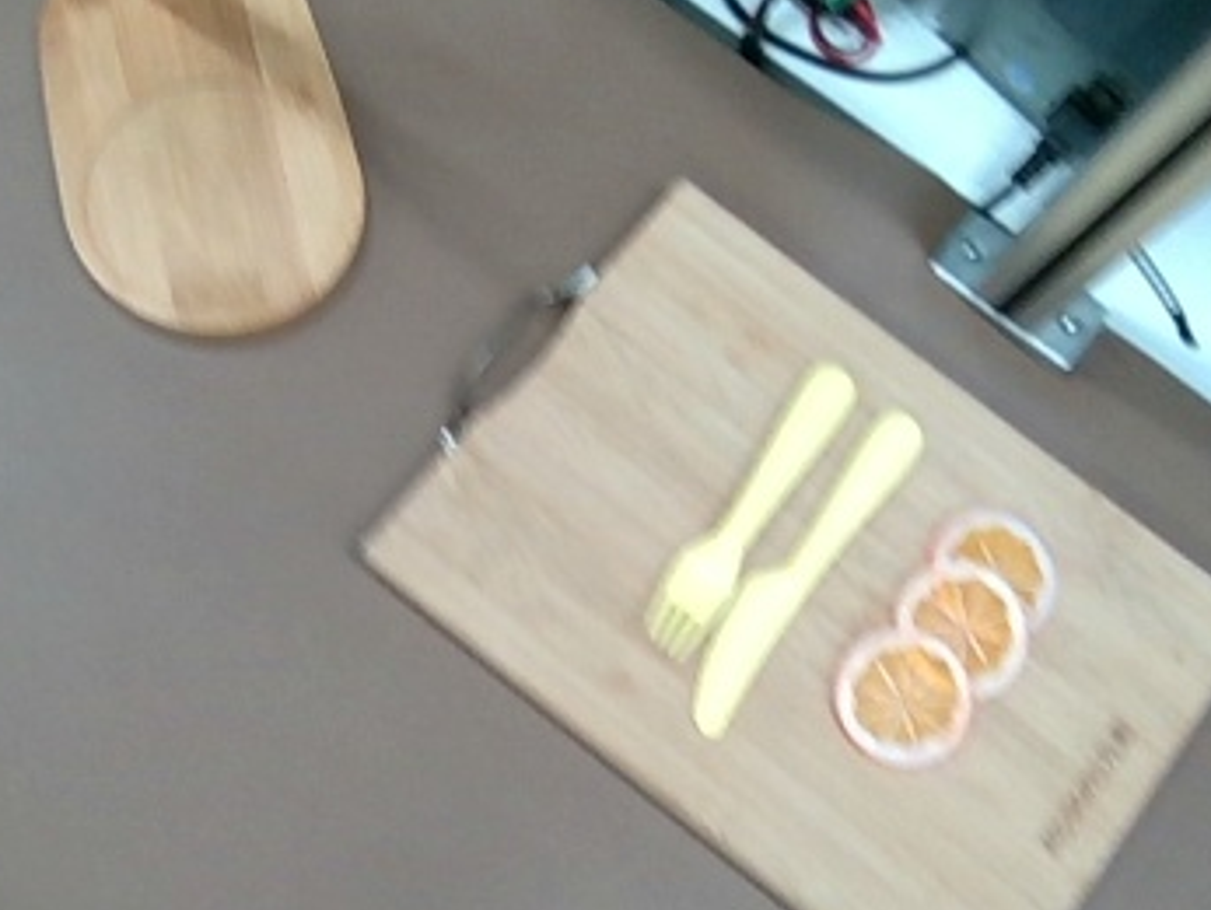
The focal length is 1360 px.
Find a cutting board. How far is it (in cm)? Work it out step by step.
Pixel: (950, 873)
Edge pixels: (530, 370), (1122, 839)
Span in the image = √((1122 − 530)² + (839 − 370)²) = 755 px
Physical span ≈ 32.5 cm
Depth = focal length × physical span / span in the image = 1360 × 32.5 / 755 = 58.5 cm
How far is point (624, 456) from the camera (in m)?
0.598
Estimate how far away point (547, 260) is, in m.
0.636
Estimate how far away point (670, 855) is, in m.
0.572
